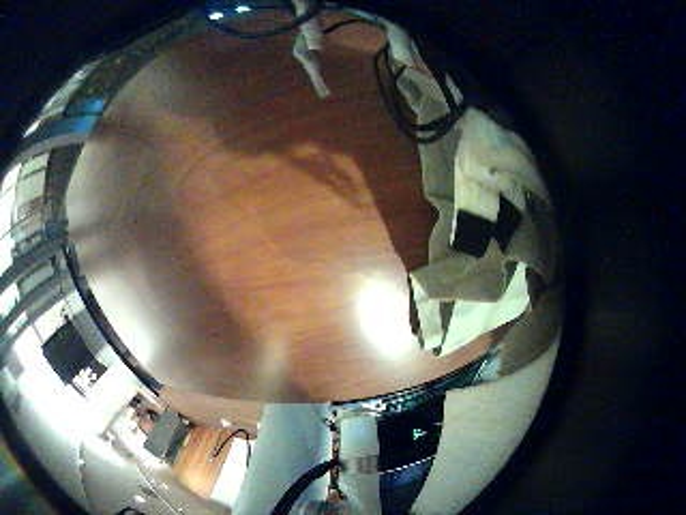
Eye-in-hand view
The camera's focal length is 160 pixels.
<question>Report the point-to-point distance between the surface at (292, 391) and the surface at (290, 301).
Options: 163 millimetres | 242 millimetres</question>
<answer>163 millimetres</answer>
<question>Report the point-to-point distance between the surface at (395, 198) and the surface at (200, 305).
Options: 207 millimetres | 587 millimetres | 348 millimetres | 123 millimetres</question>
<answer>207 millimetres</answer>
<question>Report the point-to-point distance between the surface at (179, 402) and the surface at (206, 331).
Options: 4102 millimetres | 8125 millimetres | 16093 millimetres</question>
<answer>4102 millimetres</answer>
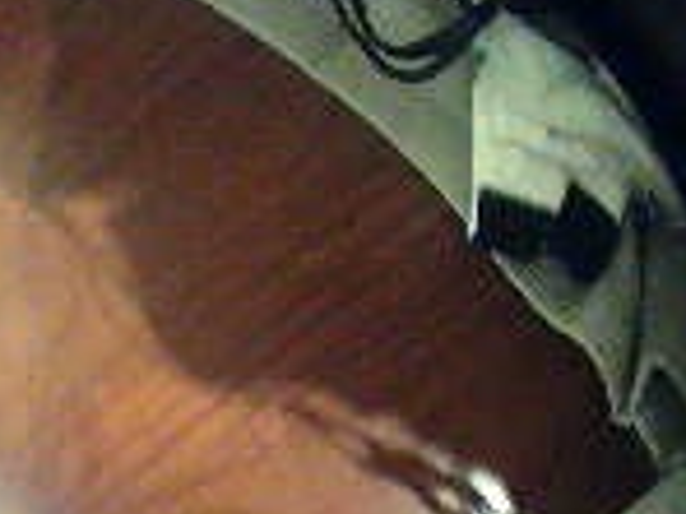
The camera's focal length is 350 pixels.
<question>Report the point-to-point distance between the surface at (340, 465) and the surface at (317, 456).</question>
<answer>7 millimetres</answer>
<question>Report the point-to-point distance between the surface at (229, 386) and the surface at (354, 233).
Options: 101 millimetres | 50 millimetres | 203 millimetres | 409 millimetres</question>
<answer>50 millimetres</answer>
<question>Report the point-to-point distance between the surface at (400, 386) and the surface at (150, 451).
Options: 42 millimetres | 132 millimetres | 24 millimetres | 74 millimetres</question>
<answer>74 millimetres</answer>
